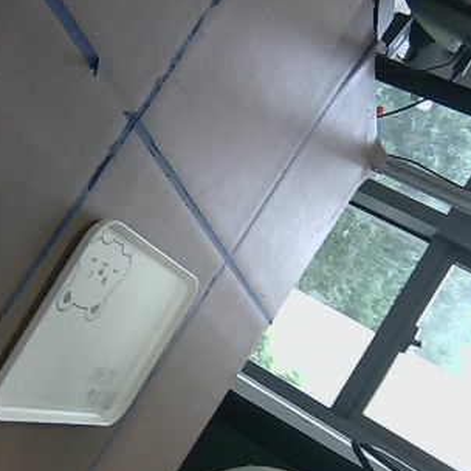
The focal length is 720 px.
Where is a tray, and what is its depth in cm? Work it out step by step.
Position in the image: (99, 330)
Edge pixels: (42, 422), (152, 246)
Span in the image = √((152 - 42)² + (422 - 246)²) = 208 px
Actual span ≈ 24.0 cm
Distance = focal length · actual span / span in the image = 720 · 24.0 / 208 = 83.1 cm
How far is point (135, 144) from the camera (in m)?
0.732
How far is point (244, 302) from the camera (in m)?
1.233
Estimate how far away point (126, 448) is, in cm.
109.2
